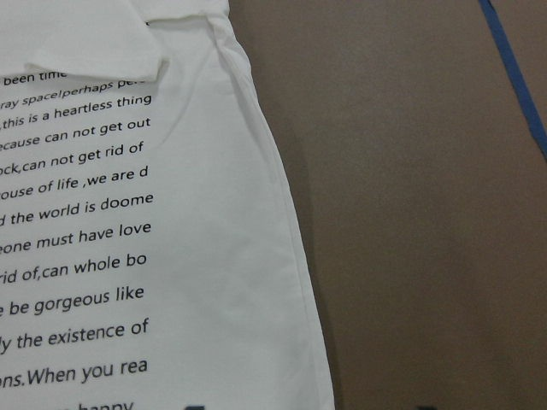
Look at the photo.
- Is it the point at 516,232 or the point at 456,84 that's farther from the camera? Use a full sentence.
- Between the point at 516,232 and the point at 456,84, the more distant from the lens is the point at 456,84.
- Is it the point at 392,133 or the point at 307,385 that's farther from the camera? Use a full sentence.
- Between the point at 392,133 and the point at 307,385, the more distant from the lens is the point at 392,133.
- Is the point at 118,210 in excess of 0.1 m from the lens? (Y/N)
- Y
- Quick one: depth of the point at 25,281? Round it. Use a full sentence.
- The depth at the point at 25,281 is 0.27 m.
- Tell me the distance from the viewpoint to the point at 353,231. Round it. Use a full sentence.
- The point at 353,231 lies at roughly 0.26 m from the camera.
